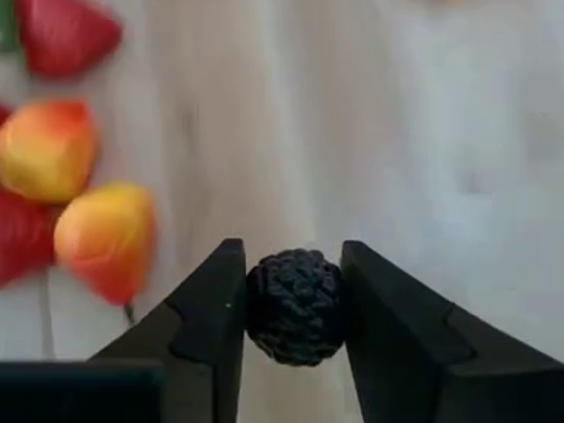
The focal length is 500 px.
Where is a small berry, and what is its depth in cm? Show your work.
Location: (292, 308)
Edge pixels: (295, 249), (295, 365)
Span in the image = 365 − 249 = 116 px
Actual span ≈ 2.2 cm
Depth = focal length × actual span / span in the image = 500 × 2.2 / 116 = 9.5 cm
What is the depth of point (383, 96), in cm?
16.5
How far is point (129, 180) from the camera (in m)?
0.165
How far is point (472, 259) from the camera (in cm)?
15.1
